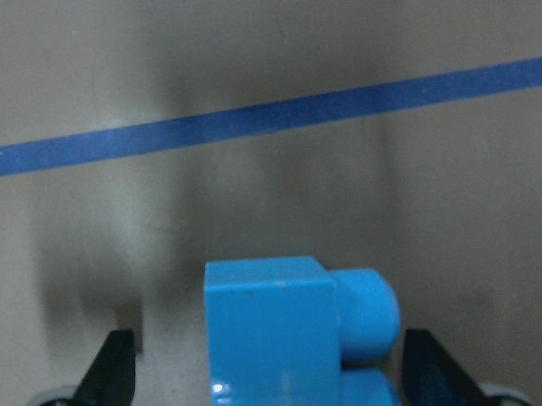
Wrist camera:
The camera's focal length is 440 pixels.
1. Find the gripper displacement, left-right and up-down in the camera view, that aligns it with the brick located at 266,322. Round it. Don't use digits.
left zero centimetres, up two centimetres
